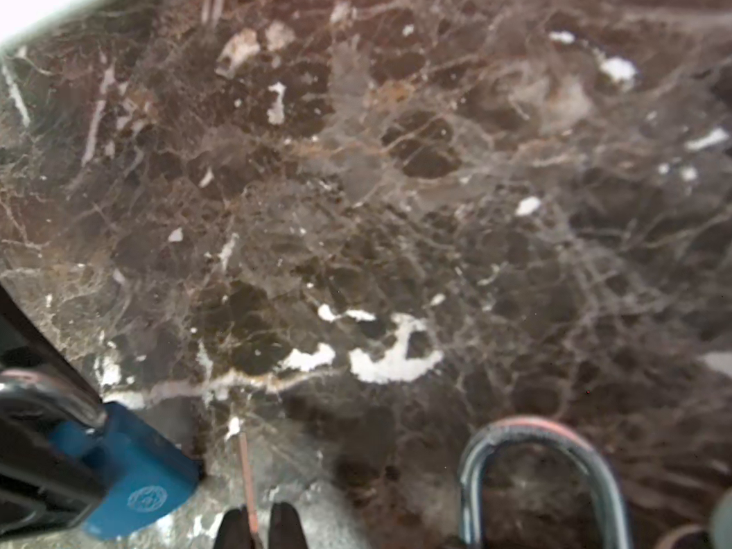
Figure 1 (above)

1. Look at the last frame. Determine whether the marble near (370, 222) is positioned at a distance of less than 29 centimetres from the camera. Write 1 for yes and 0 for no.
1
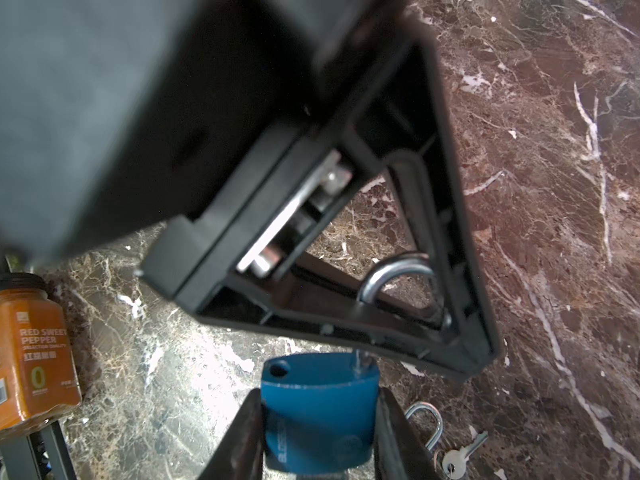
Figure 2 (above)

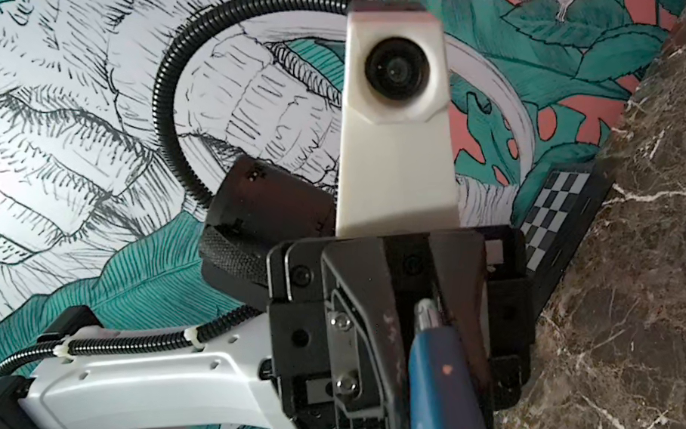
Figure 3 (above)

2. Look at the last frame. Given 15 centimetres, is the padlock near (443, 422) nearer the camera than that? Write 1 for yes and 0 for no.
1
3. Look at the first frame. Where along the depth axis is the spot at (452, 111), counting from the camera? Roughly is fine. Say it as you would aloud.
twelve centimetres
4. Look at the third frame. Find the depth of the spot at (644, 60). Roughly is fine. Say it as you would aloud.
seventy-two centimetres
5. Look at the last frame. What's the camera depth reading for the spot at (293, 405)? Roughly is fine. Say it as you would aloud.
twenty-one centimetres
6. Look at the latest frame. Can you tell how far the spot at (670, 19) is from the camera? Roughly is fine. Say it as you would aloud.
seventy-one centimetres
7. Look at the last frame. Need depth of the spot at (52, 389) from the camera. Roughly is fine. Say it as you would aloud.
thirty-eight centimetres
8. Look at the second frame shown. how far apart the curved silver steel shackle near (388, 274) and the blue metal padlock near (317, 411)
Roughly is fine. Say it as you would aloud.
four centimetres
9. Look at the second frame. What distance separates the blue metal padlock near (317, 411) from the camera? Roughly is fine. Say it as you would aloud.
eight centimetres
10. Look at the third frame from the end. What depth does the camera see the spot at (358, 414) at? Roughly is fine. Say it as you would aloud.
eleven centimetres
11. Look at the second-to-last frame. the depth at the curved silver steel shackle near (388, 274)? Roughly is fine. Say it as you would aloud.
eight centimetres
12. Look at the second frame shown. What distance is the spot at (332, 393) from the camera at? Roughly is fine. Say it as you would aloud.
eight centimetres
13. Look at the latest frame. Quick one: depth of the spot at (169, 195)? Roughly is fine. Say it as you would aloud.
seventy-five centimetres
